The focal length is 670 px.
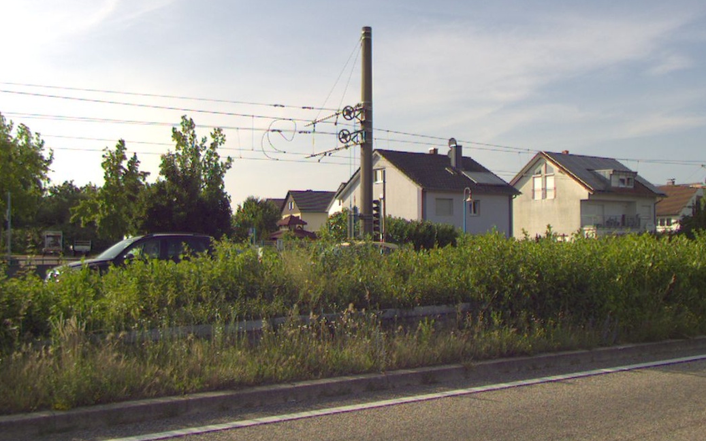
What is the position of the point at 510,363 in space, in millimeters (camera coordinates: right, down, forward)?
(1660, 1471, 7338)

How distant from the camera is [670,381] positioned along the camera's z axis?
269 inches

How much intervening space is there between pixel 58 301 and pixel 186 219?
3368cm

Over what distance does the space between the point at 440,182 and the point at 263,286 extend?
47.7m

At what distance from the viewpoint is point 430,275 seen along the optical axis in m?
8.21

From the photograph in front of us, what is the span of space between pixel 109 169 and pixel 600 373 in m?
50.3

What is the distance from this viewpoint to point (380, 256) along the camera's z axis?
9.39 metres

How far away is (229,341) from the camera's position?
21.0ft

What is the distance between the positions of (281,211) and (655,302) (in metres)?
67.4

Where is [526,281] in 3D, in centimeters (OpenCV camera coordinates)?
(215, 73, 860)

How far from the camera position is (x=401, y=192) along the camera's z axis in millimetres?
55173

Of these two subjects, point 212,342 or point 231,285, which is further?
point 231,285

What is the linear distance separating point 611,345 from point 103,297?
5.91 metres

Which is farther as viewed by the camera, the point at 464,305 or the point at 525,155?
the point at 525,155

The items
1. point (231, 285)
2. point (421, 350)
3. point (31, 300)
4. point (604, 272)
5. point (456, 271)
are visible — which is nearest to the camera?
point (31, 300)

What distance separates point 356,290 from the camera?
7623mm

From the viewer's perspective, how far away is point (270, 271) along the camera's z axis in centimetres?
770

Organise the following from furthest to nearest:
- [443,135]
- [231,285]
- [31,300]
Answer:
1. [443,135]
2. [231,285]
3. [31,300]

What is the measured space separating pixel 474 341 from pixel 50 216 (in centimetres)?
6409

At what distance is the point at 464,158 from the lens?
203 ft

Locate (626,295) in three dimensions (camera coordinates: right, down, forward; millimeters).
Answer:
(3685, 971, 9466)

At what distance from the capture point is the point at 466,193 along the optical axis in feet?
156

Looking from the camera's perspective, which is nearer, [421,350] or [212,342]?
[212,342]
